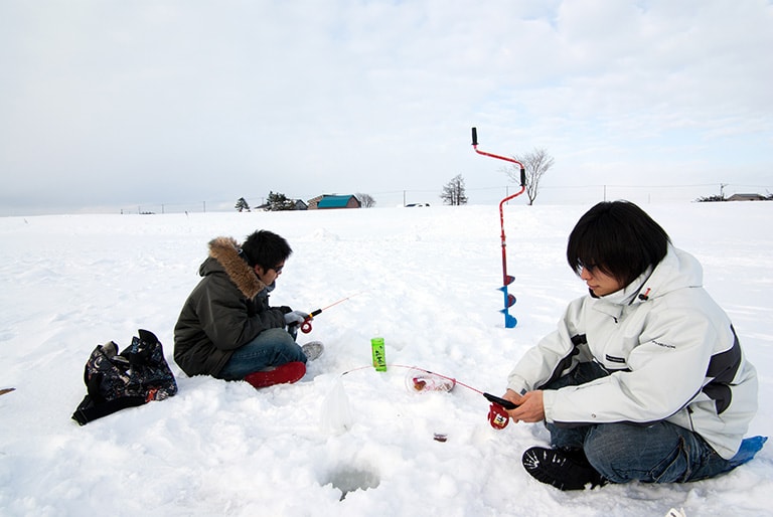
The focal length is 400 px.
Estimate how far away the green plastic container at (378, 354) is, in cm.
327.9
